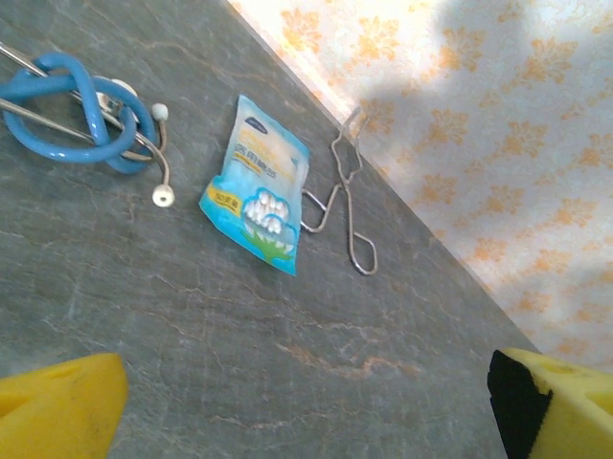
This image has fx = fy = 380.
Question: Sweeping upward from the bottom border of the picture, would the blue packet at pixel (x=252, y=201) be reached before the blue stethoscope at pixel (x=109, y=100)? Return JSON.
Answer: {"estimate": "yes"}

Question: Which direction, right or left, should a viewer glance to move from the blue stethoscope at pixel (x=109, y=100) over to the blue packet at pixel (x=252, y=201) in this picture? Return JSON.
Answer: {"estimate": "right"}

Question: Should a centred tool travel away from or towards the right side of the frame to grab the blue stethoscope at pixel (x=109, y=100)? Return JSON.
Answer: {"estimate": "away from"}

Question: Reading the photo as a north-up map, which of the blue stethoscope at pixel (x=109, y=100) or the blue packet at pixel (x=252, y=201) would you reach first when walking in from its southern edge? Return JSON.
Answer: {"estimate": "the blue packet"}

